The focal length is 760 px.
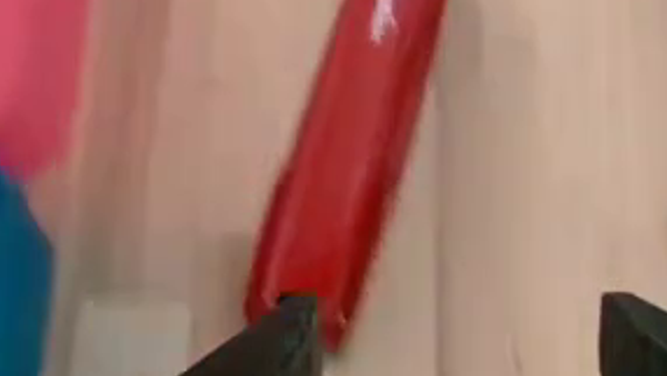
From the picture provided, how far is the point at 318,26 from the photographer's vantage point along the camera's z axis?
0.32 m

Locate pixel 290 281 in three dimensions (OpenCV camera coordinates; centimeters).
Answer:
(-1.3, 3.0, 24.4)

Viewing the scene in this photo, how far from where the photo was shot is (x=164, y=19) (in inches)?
12.71

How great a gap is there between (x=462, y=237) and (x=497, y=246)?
0.01 m

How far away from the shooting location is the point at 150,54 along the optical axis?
1.044ft

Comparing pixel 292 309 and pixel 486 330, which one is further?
pixel 486 330

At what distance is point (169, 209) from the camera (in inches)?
11.74

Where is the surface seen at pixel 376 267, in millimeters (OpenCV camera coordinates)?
(17, 31, 291)

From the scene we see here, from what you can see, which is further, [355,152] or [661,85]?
[661,85]

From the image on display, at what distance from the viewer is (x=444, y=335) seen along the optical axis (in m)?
0.28

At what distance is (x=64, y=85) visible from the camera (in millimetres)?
313

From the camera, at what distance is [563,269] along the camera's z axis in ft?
0.95

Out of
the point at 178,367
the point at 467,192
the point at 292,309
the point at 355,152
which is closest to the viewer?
the point at 292,309

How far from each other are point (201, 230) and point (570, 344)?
0.486 ft

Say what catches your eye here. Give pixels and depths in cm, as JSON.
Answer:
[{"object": "long red stapler", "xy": [350, 113], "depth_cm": 25.2}]

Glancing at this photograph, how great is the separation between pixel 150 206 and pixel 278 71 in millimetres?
75

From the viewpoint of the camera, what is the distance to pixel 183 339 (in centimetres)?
28.3

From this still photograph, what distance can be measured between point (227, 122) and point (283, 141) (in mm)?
24
